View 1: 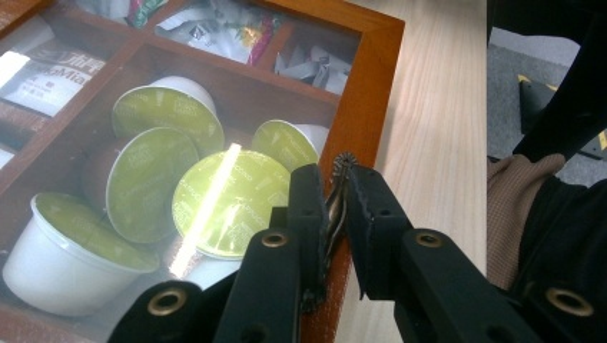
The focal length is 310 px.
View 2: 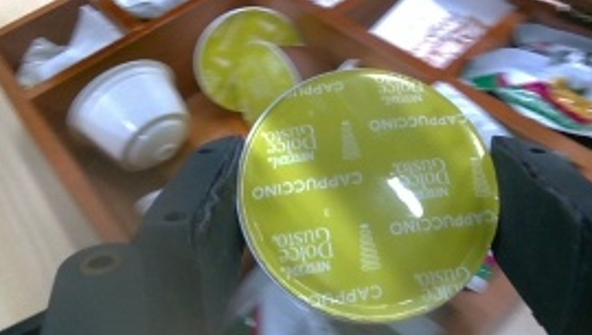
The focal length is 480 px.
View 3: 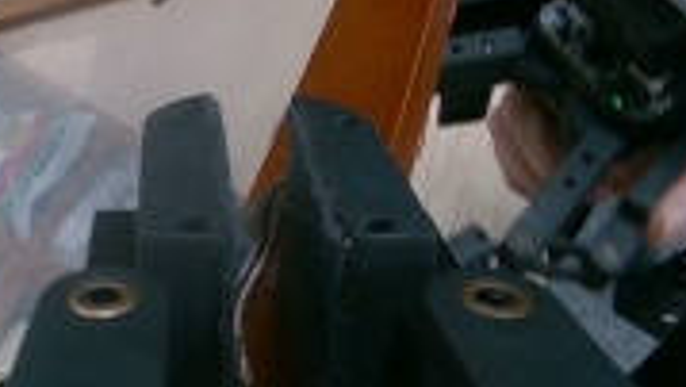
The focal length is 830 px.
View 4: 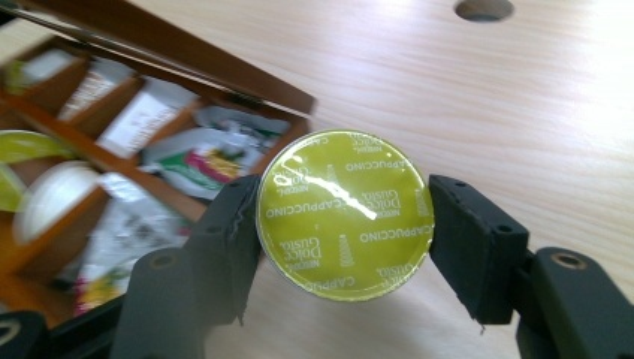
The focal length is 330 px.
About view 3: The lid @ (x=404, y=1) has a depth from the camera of 17.0 cm.
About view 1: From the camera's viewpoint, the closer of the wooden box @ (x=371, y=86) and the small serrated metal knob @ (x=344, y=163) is the small serrated metal knob.
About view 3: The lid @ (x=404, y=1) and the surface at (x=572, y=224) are 12.1 cm apart.
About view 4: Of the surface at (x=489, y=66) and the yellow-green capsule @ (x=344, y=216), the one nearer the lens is the yellow-green capsule @ (x=344, y=216).
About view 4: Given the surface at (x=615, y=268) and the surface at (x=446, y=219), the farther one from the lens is the surface at (x=615, y=268).
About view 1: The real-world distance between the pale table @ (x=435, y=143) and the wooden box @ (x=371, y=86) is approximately 10.1 cm.
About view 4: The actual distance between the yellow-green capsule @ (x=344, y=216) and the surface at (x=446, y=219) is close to 2.6 cm.
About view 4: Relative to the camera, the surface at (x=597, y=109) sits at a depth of 20.1 cm.
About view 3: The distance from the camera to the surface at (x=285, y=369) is 9.8 cm.
